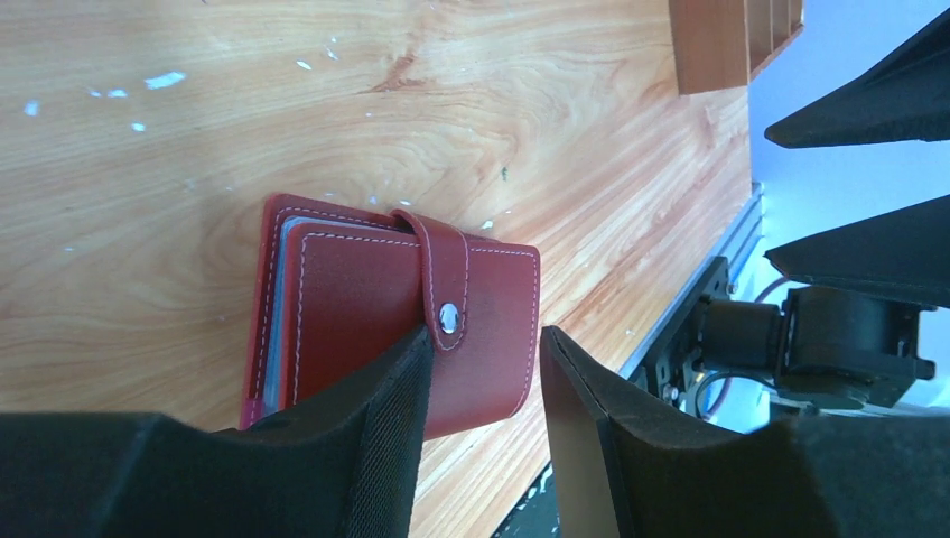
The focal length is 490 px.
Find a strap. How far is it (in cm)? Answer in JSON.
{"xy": [444, 241], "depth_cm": 14.6}
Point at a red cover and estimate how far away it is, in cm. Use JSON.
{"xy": [368, 271], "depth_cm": 12.7}
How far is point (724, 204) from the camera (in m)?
0.495
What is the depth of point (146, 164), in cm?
11.3
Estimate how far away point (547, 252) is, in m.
0.247
